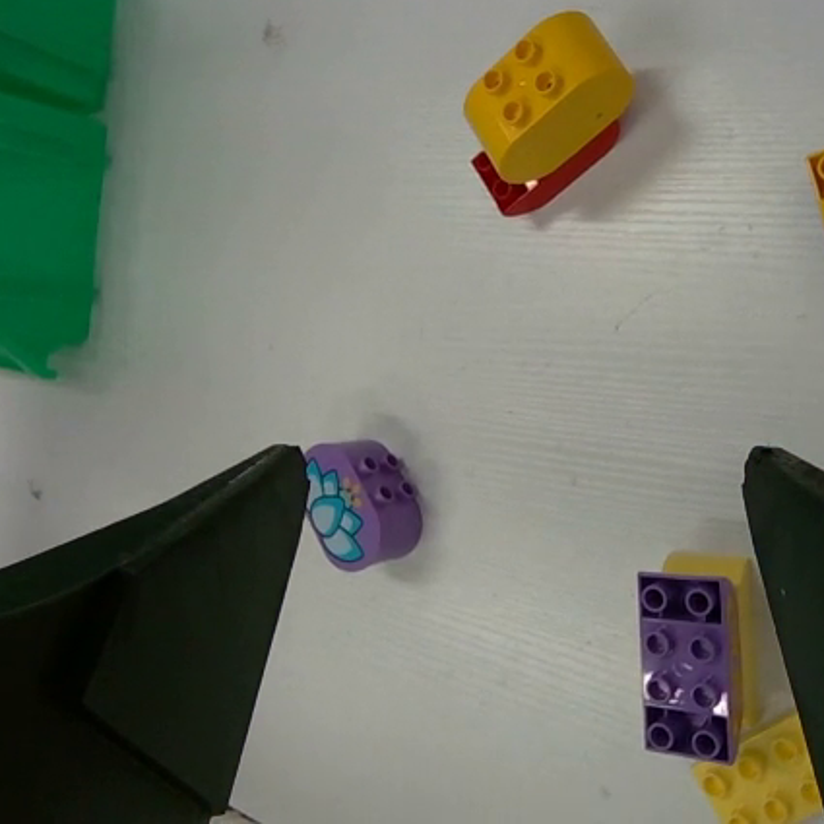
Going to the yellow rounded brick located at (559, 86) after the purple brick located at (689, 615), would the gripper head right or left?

left

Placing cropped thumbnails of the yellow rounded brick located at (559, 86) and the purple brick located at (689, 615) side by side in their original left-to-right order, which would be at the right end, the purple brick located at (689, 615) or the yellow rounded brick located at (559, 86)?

the purple brick

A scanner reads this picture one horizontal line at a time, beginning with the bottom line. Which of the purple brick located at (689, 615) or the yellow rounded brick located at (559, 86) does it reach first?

the purple brick

